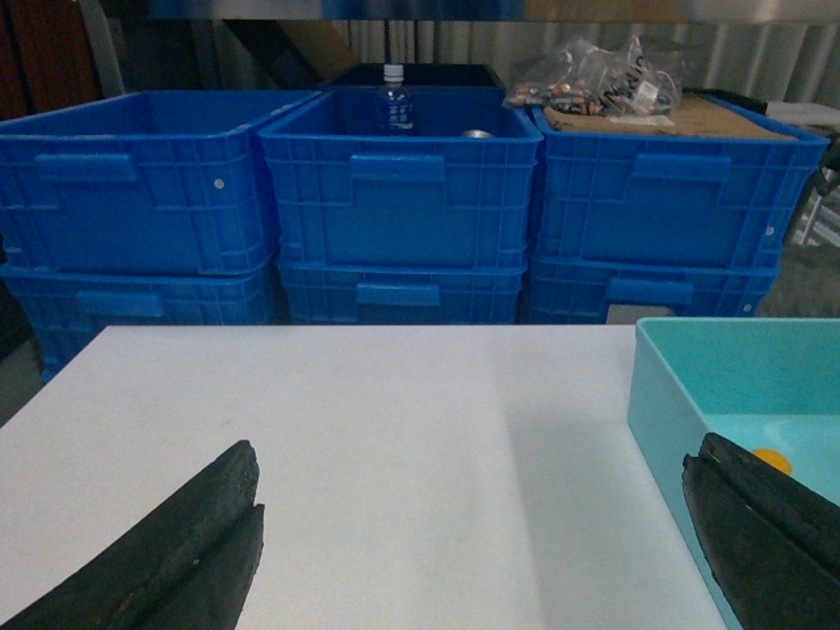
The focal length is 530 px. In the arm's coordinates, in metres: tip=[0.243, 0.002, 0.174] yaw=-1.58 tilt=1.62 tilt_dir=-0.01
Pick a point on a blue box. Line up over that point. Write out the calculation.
Blue box: at (656, 395)
Going straight down, the gripper lands: below the picture
Gap right in the picture ≈ 0.165 m
Gap up in the picture ≈ 0.259 m
Picture right, in the arm's axes = (cos(yaw), sin(yaw)) = (cos(-1.58), sin(-1.58)) = (-0.009, -1.000)
Picture up, in the arm's axes = (-sin(yaw), cos(yaw)) = (1.000, -0.009)
Move = gap right × picture right + gap up × picture up = 0.165 × (-0.009, -1.000) + 0.259 × (1.000, -0.009) = (0.258, -0.167) m
Goal = tip + move = (0.243, 0.002) + (0.258, -0.167) = (0.501, -0.165) m
Distance to move = √(0.258² + (-0.167)²) = 0.307 m
Lined up already (within 0.02 m)? 0.307 ≥ 0.02, so no
